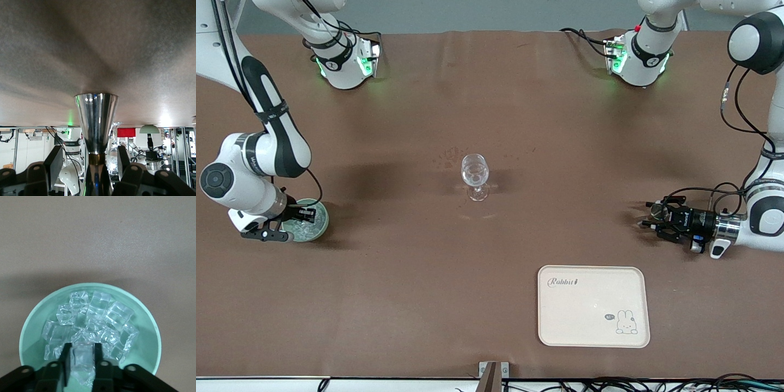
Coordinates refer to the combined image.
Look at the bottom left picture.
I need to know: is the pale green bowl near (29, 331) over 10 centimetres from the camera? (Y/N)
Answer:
Y
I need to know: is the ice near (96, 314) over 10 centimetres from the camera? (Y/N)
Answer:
Y
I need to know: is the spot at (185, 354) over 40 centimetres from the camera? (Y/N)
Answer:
N
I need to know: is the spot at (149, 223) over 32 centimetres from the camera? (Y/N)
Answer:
N
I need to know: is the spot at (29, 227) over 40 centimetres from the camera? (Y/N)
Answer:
N
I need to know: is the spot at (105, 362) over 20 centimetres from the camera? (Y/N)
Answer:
N
